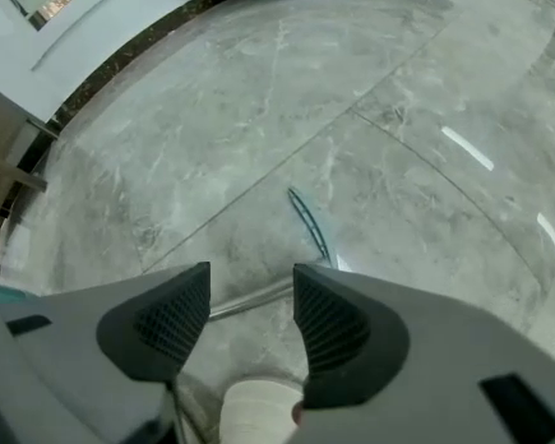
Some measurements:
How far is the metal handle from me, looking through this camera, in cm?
~22.9 cm
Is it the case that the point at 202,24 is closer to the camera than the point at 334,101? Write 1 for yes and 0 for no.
0
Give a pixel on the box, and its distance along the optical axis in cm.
I can't find the box in this picture.
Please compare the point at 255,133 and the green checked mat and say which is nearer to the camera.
I can't answer that: there isn't a green checked mat in the photo.
